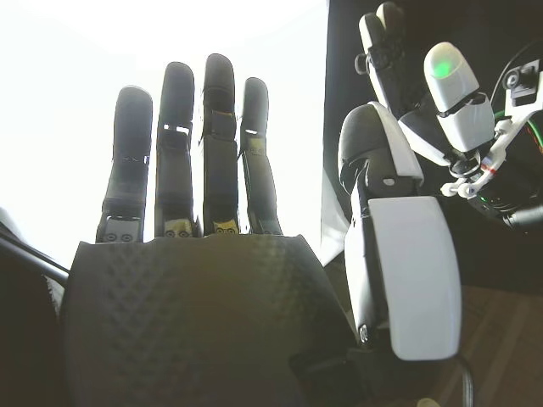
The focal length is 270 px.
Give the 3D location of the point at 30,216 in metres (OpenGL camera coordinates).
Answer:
(-0.305, 0.002, -0.324)

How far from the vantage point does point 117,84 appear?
0.331 meters

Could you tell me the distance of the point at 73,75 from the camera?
0.301 m

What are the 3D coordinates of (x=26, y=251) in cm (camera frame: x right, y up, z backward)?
(-32.3, -4.3, -33.8)

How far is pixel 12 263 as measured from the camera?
1.131ft

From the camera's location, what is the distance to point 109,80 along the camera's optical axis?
1.065 ft

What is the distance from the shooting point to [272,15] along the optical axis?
41.4 cm

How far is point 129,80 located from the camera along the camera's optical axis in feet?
1.107

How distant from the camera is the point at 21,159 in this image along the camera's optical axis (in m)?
0.299

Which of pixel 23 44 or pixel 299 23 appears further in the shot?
pixel 299 23

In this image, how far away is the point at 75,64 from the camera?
29.9 centimetres

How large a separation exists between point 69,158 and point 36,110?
2.44 inches

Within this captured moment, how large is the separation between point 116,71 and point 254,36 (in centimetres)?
21.2

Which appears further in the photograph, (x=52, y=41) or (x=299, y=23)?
(x=299, y=23)

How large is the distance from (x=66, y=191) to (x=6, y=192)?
2.41 inches

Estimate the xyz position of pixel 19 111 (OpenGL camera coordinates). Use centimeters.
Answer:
(-28.3, 11.9, -28.3)

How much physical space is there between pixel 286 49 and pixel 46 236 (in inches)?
18.08

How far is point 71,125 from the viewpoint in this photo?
0.317m

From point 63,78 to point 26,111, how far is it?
5.5 centimetres
